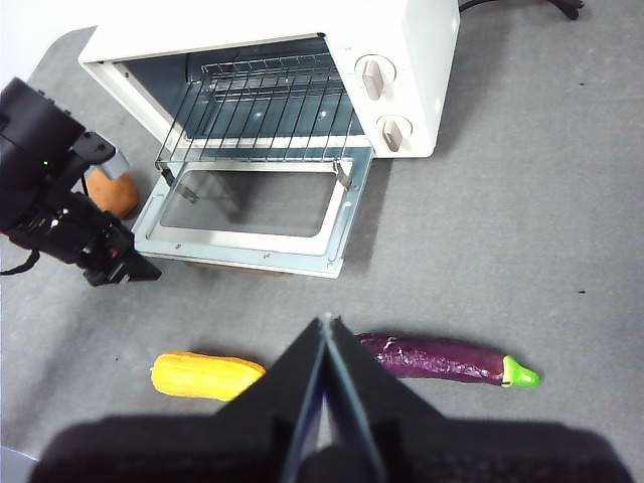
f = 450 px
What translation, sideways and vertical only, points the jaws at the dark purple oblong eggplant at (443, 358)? Right 9.6 cm; down 16.0 cm.
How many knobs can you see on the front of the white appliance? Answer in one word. Two
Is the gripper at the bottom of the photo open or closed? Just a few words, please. It looks closed.
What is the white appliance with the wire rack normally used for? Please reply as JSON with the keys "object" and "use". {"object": "toaster oven", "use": "toasting, baking or heating food"}
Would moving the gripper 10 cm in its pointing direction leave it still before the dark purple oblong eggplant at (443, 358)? Yes.
